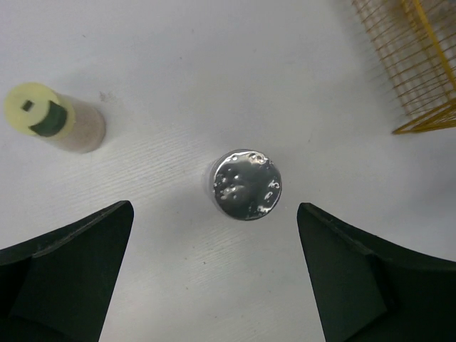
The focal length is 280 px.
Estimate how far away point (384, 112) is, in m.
0.392
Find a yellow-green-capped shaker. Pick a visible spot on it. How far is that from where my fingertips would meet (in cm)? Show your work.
Where the fingertips would meet: pixel (214, 207), depth ≈ 14.9 cm
Yellow-green-capped shaker: pixel (53, 117), depth ≈ 24.0 cm
Forward = object depth − fingertip depth = 24.0 − 14.9 = 9.1 cm
Right of the fingertips ≈ -14.3 cm
Down from the fingertips ≈ -6.8 cm
Straight-line distance = √(forward² + right² + down²) = √(9.1² + (-14.3)² + (-6.8)²) = 18.3 cm
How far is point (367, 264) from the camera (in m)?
0.077
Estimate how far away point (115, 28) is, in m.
0.344
